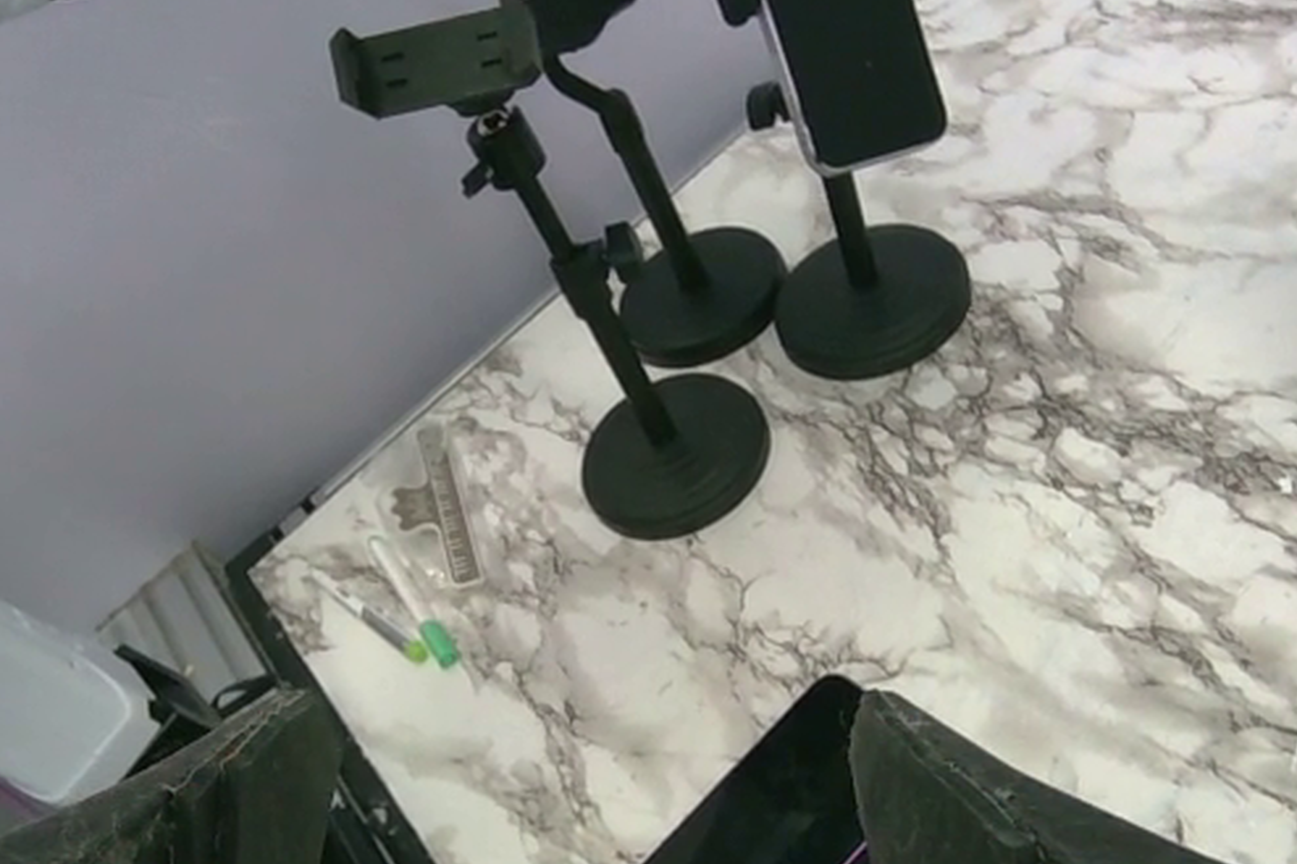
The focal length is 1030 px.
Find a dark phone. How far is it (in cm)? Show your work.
Pixel: (838, 11)
Opposite edges: (784, 62), (917, 22)
Apparent span = sqrt((917 - 784)^2 + (62 - 22)^2) = 139 px
Real span ≈ 5.9 cm
Depth = focal length * real span / apparent span = 1030 * 5.9 / 139 = 43.7 cm
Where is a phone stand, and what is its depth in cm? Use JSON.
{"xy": [681, 453], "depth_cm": 57.8}
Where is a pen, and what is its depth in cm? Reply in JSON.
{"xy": [437, 636], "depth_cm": 59.5}
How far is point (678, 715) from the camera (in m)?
0.508
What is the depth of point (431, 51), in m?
0.374
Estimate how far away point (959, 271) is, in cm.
57.4
